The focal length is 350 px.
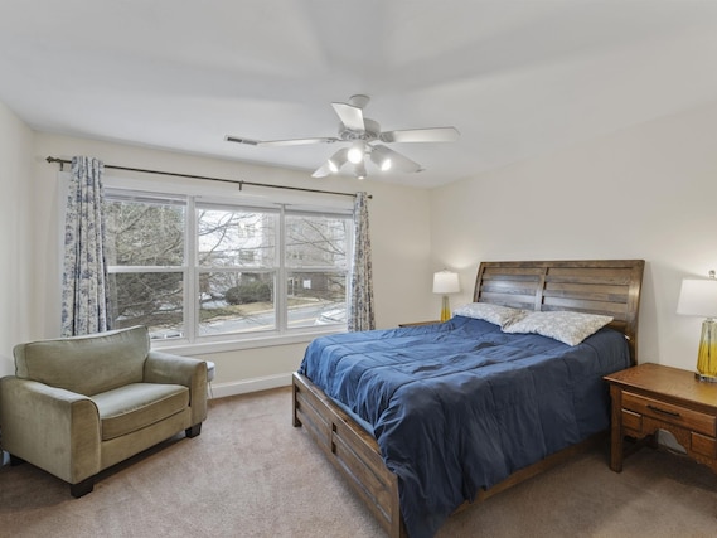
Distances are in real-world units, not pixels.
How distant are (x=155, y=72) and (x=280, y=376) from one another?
310 cm

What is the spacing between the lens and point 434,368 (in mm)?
2136

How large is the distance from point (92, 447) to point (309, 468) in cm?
132

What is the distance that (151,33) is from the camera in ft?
5.76

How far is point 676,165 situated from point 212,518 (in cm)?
391

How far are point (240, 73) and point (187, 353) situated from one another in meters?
2.72

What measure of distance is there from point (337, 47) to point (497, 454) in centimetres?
226

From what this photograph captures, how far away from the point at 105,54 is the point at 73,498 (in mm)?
2546

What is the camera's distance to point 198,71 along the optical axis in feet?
6.83

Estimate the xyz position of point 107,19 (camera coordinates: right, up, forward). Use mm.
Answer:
(-1158, 1156, 1666)

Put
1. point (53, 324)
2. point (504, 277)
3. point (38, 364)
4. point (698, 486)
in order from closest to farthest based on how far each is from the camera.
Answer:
point (698, 486)
point (38, 364)
point (53, 324)
point (504, 277)

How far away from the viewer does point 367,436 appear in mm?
1923

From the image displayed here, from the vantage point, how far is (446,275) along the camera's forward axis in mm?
4400

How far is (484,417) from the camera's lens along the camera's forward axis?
71.1 inches

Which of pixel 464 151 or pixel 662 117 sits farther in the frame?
pixel 464 151

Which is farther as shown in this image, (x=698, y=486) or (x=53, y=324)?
(x=53, y=324)

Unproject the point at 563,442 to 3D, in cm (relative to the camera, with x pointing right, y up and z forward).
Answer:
(126, -107, 208)

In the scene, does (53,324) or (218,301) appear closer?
(53,324)

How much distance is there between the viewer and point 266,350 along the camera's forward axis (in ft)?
13.1

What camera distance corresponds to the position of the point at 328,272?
4505 mm

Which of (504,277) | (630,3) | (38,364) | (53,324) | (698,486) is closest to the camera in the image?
(630,3)

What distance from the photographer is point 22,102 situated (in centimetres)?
254

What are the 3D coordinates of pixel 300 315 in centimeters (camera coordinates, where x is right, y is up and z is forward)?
(-71, -58, 435)
